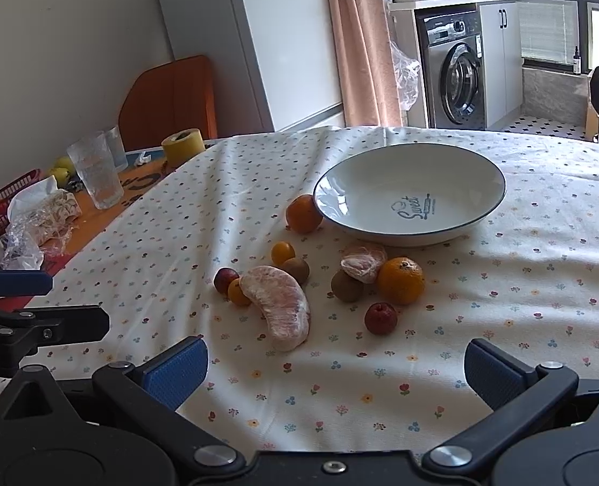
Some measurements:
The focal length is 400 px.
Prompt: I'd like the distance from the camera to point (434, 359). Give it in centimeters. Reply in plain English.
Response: The distance between the lens and point (434, 359) is 26.6 cm.

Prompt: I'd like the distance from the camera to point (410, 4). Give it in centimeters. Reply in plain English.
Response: The distance between the lens and point (410, 4) is 145.0 cm.

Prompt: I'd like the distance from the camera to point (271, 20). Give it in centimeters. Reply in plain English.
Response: The distance between the lens and point (271, 20) is 109.9 cm.

